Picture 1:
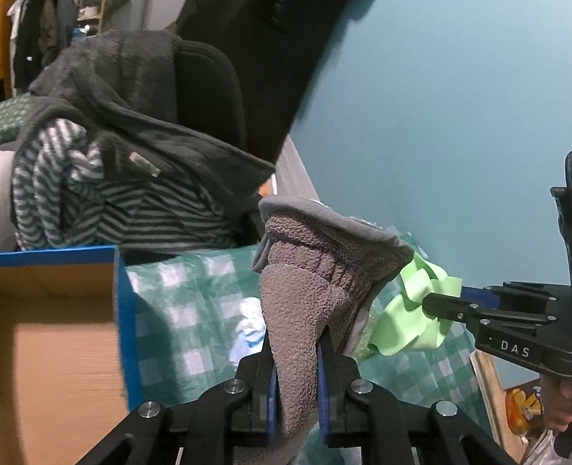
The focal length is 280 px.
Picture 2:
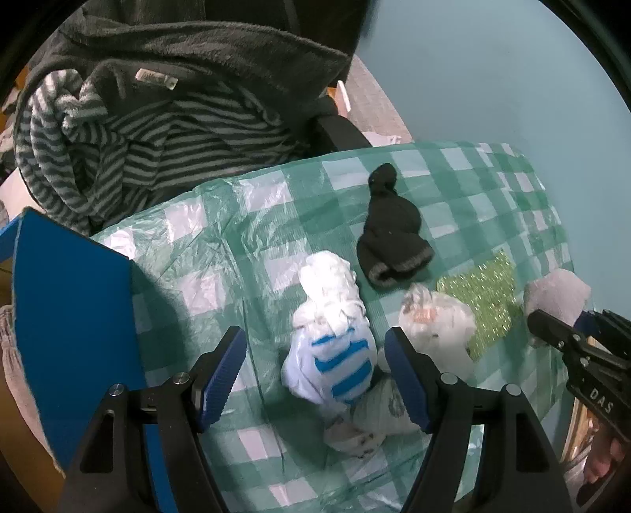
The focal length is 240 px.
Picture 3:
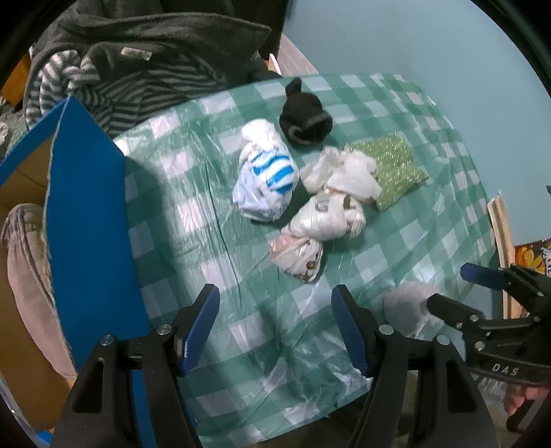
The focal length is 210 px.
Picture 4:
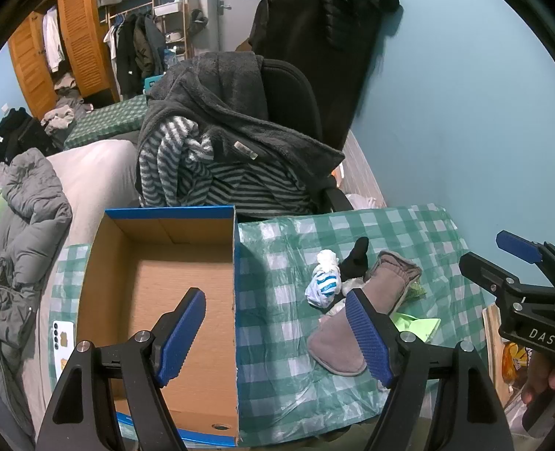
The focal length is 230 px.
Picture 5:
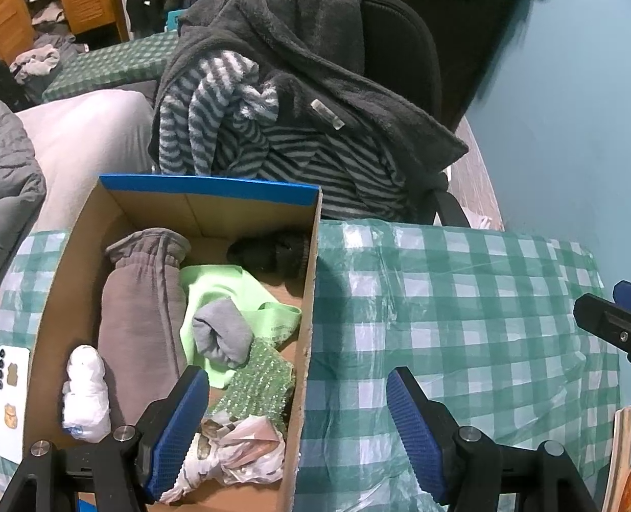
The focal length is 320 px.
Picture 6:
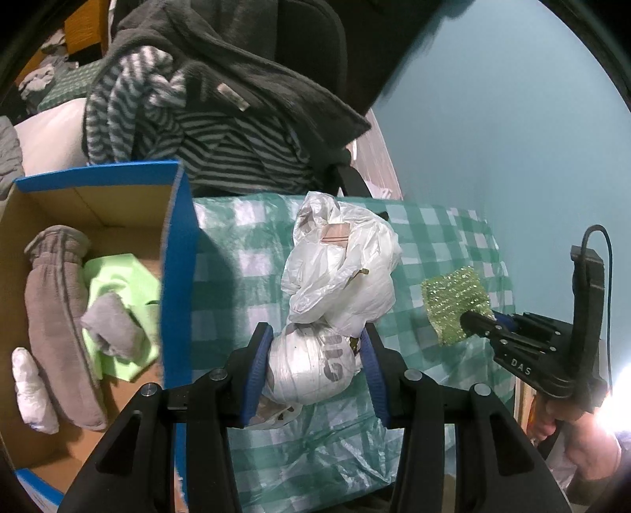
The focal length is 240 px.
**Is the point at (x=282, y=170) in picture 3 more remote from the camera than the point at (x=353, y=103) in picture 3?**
nope

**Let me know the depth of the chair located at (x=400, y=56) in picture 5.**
around 41.6 cm

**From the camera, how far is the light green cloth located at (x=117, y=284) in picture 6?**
around 19.0 cm

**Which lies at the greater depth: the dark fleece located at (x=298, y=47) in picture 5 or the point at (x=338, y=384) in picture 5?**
the dark fleece located at (x=298, y=47) in picture 5

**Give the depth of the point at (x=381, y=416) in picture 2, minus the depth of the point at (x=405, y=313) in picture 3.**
-4.0 cm

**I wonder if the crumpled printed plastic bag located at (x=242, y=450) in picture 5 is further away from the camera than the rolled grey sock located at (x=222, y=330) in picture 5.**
nope

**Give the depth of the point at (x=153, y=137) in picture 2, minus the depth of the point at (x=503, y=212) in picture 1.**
-12.9 cm

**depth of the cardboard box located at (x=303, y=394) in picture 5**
around 18.6 cm

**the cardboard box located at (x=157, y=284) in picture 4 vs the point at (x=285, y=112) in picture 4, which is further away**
the point at (x=285, y=112) in picture 4

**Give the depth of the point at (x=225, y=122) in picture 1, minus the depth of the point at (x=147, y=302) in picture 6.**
29.7 cm

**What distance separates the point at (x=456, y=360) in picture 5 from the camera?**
around 31.8 cm

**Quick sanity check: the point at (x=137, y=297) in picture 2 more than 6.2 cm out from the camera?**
yep

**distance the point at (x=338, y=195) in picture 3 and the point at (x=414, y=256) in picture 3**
around 13.1 cm

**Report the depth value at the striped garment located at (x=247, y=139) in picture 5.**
around 49.4 cm

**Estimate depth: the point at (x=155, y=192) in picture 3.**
around 18.3 cm

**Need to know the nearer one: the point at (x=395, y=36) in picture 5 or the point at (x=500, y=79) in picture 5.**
the point at (x=395, y=36) in picture 5

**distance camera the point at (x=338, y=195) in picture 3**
around 16.4 cm

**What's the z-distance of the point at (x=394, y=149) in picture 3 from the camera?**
around 21.6 cm

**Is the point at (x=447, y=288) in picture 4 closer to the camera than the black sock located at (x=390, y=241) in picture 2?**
nope

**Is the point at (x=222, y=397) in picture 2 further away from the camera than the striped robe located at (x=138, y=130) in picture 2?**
nope

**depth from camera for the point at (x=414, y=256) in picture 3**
around 20.5 cm

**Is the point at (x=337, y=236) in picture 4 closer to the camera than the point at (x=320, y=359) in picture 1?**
nope

